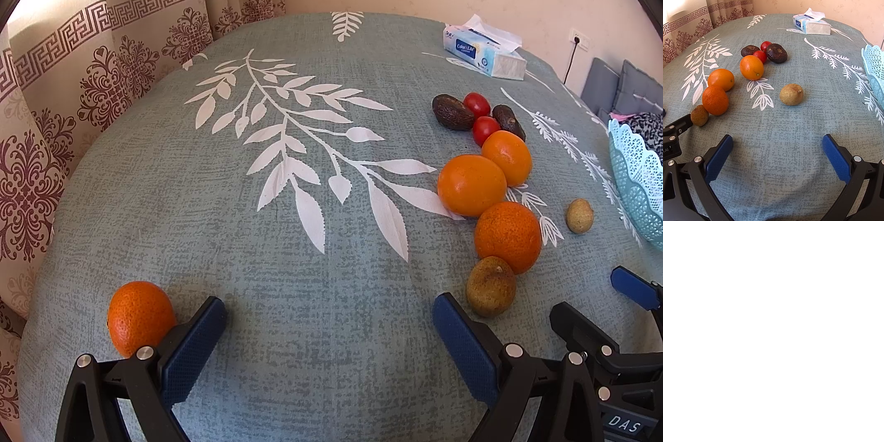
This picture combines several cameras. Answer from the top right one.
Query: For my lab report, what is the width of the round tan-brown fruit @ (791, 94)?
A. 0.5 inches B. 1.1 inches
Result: B
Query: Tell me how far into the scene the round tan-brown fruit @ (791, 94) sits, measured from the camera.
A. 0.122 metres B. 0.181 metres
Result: A
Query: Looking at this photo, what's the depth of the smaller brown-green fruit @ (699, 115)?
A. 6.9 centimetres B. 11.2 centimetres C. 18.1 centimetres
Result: B
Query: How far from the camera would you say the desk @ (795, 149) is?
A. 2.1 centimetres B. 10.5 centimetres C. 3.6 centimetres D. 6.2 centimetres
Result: B
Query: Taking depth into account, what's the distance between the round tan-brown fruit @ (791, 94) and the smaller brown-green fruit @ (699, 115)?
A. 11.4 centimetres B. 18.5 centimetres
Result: A
